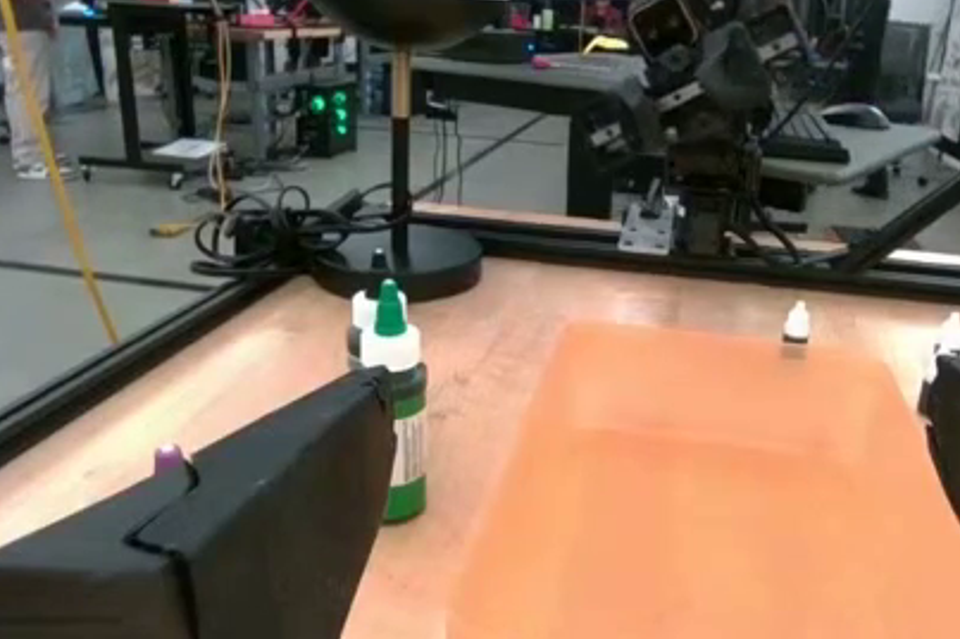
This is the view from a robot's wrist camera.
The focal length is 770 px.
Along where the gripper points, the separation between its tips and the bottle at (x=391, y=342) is 8.8 inches.
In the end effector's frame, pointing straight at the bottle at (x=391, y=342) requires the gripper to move down.
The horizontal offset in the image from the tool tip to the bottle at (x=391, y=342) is 4.0 inches to the left.
